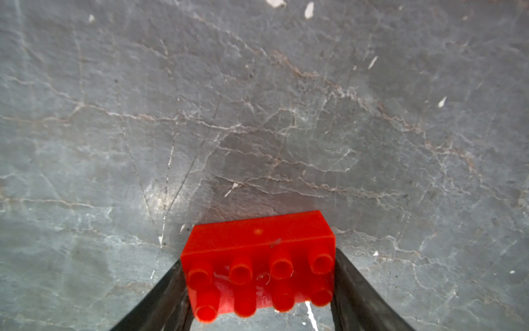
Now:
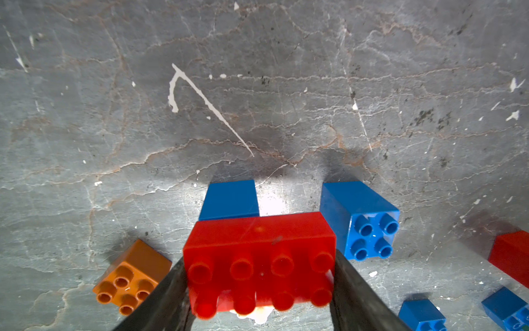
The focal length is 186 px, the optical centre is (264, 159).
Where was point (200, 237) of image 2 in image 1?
on the gripper
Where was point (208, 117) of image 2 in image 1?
[303, 323]
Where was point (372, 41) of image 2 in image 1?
[472, 307]
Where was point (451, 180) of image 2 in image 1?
out of view
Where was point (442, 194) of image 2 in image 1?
out of view
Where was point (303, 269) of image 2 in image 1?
moved
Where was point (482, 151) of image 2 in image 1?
out of view
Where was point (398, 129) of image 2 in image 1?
out of view
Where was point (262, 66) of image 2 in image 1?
hidden
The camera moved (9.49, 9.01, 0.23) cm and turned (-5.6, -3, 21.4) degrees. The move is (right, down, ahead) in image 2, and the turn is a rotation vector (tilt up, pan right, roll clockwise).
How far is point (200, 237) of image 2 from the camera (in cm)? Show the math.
In image 1: it moves with the camera, so can't triangulate
Depth by eye ≈ 7.5 cm
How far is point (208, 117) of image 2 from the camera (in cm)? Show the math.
In image 1: (303, 323)
Lens distortion: small, but non-square pixels can throw off triangulation
Depth by eye ≈ 11.6 cm
